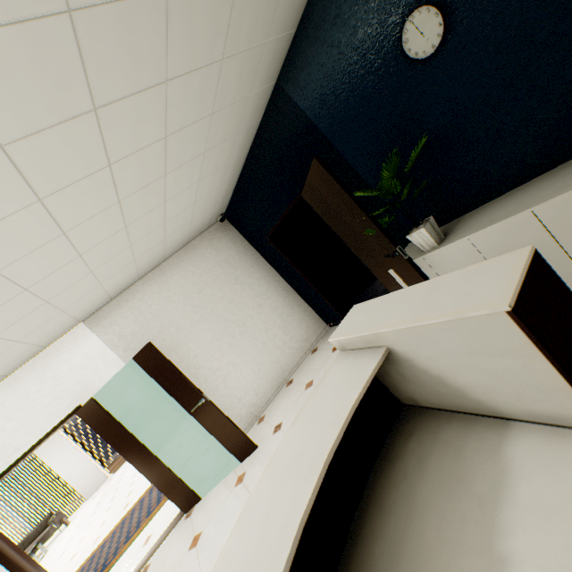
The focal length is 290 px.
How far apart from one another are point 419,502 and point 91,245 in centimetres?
312

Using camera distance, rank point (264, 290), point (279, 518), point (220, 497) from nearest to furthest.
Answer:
point (279, 518)
point (220, 497)
point (264, 290)

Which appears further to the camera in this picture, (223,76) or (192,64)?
(223,76)

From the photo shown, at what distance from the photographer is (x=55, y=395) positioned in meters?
3.86

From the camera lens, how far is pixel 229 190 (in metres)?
4.54

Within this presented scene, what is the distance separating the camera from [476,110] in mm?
2076

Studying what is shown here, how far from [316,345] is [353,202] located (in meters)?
3.59

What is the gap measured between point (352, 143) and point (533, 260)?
2464mm

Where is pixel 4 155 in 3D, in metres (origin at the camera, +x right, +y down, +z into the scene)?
(-1.42, -0.66, 1.45)

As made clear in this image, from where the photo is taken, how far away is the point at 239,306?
16.9 ft

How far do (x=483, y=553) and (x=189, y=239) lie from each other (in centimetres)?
501

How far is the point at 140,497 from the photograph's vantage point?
625 centimetres

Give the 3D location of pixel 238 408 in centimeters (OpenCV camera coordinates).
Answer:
(-78, 202, 469)

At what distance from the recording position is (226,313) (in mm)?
5031

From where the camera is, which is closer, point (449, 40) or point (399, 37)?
point (449, 40)

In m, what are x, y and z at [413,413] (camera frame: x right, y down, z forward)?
(0.58, 0.58, 1.31)

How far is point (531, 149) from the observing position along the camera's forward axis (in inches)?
79.9

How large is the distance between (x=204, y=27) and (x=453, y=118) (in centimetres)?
186

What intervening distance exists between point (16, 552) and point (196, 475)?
2100 mm

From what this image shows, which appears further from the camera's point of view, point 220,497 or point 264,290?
point 264,290

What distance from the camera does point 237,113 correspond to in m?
2.83

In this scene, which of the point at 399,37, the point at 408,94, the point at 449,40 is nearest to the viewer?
the point at 449,40

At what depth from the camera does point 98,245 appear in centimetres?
283
